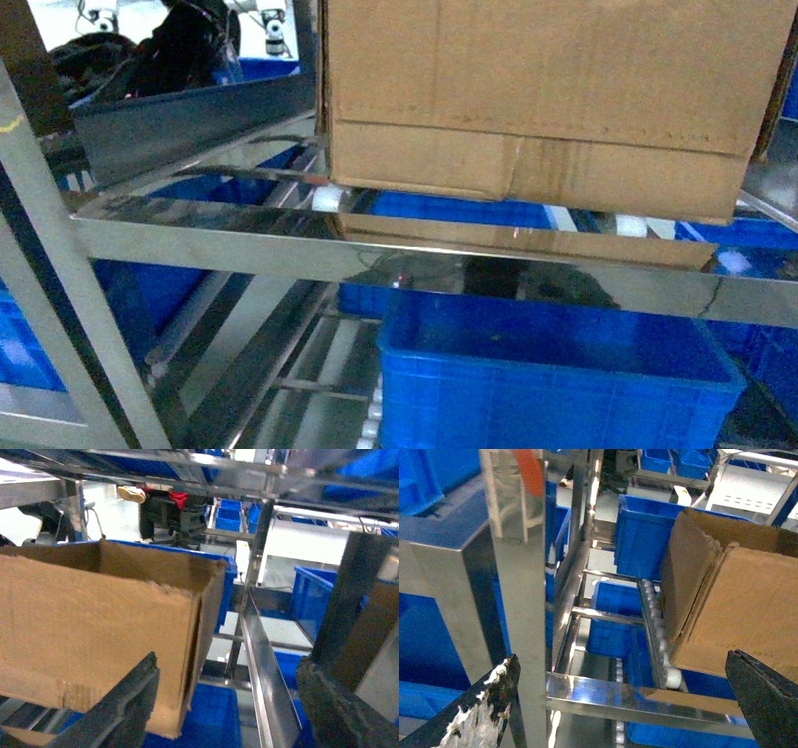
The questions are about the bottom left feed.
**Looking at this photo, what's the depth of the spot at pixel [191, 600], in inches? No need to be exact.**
10 inches.

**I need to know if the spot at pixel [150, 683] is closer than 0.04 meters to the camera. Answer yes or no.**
No.

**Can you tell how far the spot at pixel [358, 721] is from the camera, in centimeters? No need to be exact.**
7 centimeters.

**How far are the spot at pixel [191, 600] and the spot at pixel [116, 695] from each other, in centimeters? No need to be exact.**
18 centimeters.

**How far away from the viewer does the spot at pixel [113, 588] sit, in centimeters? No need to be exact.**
26 centimeters.

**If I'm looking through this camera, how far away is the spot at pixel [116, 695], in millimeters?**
74 millimeters.

